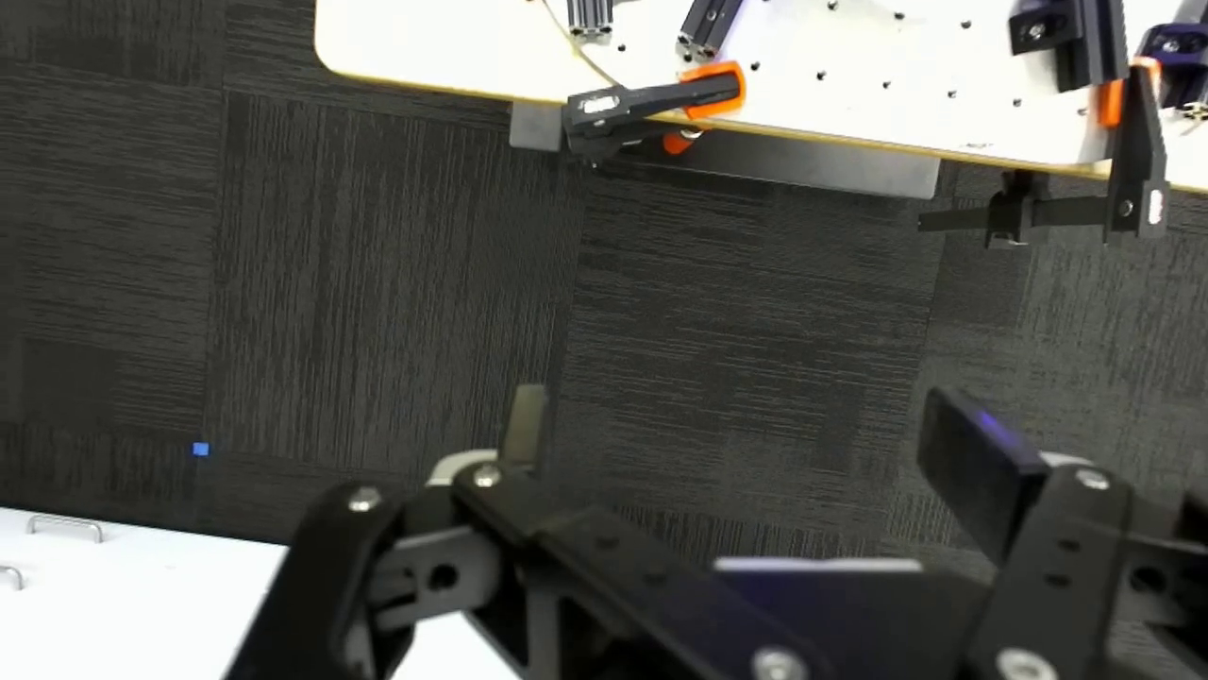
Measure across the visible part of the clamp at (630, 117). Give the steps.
Actual span ≈ 10.9 cm
Endpoints: (564, 133), (744, 91)
Apparent span = √((744 - 564)² + (133 - 91)²) = 185 px
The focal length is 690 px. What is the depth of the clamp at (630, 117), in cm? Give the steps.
Distance from the camera = focal length × actual span / apparent span = 690 × 10.9 / 185 = 40.7 cm
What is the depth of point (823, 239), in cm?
115.7
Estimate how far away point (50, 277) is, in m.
1.151
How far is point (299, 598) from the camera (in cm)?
8.7
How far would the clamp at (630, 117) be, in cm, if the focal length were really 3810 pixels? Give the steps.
Distance from the camera = focal length × actual span / apparent span = 3810 × 10.9 / 185 = 224.5 cm
